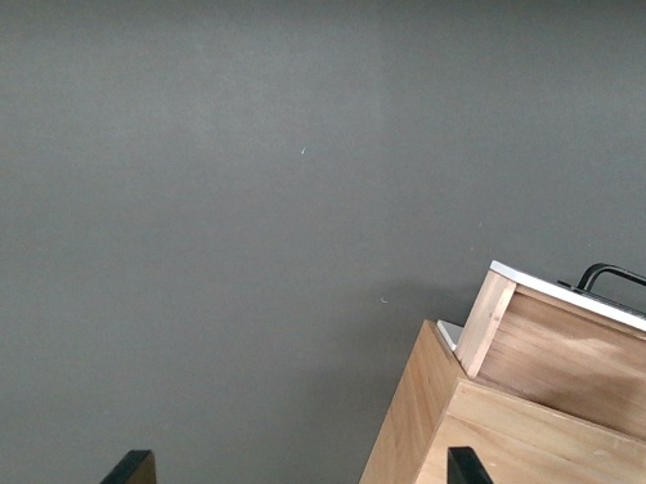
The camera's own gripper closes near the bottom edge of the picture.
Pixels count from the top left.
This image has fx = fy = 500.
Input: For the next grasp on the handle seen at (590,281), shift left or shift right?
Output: right
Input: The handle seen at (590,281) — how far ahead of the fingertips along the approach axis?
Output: 11.8 inches
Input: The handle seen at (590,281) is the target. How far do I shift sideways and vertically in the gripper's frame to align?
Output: right by 9.7 inches / up by 1.8 inches
